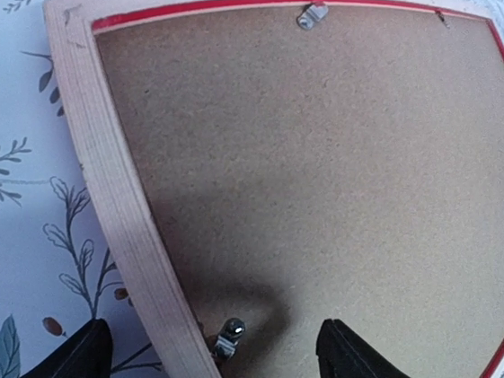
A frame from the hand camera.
Operator: I want to touch the metal clip located at (315, 13). How should I move, in my own frame? Answer in a sentence.
Robot: The displacement from the fingertips to the metal clip located at (315, 13) in the end-effector frame is 5.1 cm right, 10.8 cm up and 9.6 cm forward.
